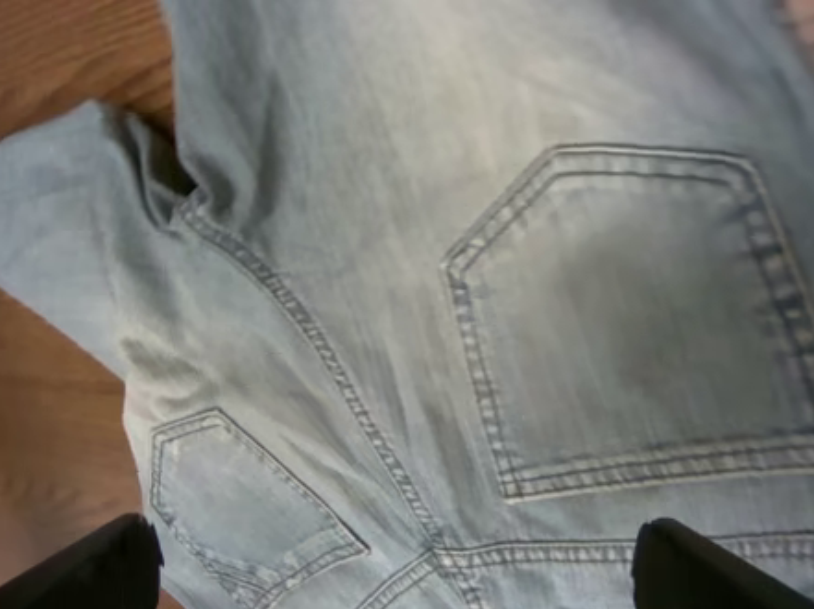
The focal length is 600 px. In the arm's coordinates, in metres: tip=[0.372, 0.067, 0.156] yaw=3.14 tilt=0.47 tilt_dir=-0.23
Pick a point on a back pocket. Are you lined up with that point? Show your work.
Back pocket: pixel (650, 323)
Spot straight below the gripper: (586, 300)
Error right in the picture ≈ 0.024 m
Error up in the picture ≈ -0.006 m
Picture right, in the arm's axes = (cos(yaw), sin(yaw)) = (cos(3.14), sin(3.14)) = (-1.000, 0.002)
Picture up, in the arm's axes = (-sin(yaw), cos(yaw)) = (-0.002, -1.000)
Move = error right × picture right + error up × picture up = 0.024 × (-1.000, 0.002) + (-0.006) × (-0.002, -1.000) = (-0.024, 0.006) m
New position = tip + move = (0.372, 0.067) + (-0.024, 0.006) = (0.348, 0.073) m
Distance to move = √((-0.024)² + 0.006²) = 0.025 m
Lined up (within 0.02 m)? 0.025 ≥ 0.02, so no
